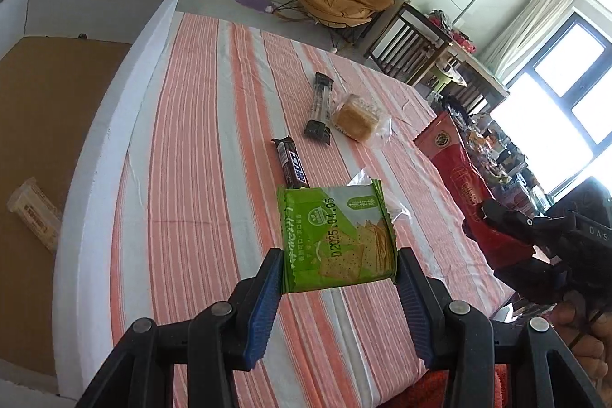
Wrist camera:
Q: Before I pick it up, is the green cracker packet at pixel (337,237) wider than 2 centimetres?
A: Yes
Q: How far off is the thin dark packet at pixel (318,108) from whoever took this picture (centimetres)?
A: 45.9
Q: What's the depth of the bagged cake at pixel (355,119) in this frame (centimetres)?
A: 45.7
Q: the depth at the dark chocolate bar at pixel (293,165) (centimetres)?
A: 33.5
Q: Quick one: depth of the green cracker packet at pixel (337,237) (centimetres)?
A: 12.0
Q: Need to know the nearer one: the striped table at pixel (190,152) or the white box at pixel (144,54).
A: white box
